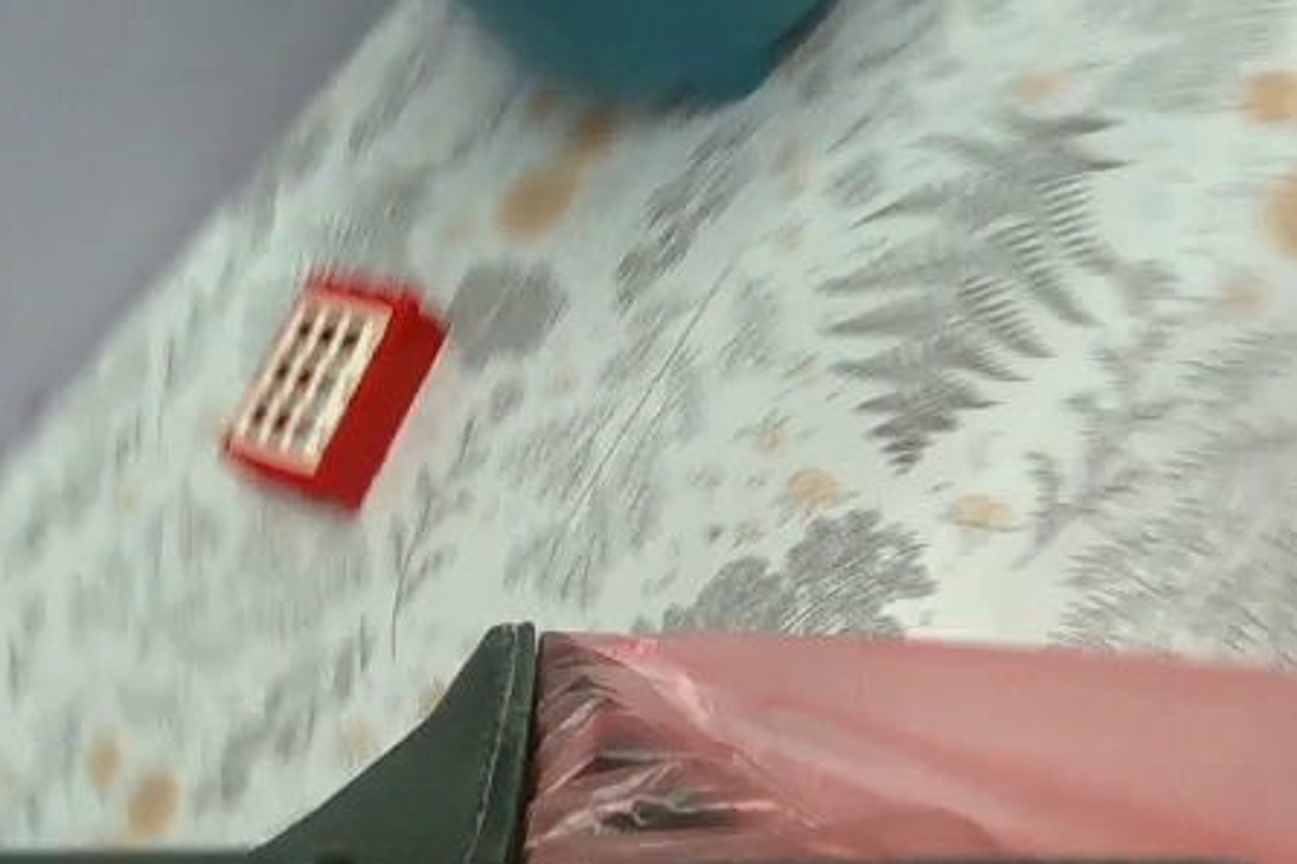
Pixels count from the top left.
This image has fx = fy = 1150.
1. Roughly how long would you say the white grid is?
I'd say 8.4 cm.
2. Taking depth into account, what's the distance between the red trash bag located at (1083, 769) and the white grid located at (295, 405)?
Approximately 35.4 cm.
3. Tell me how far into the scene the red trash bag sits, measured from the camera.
Its depth is about 35.3 cm.
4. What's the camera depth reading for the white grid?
Maybe 52.3 cm.
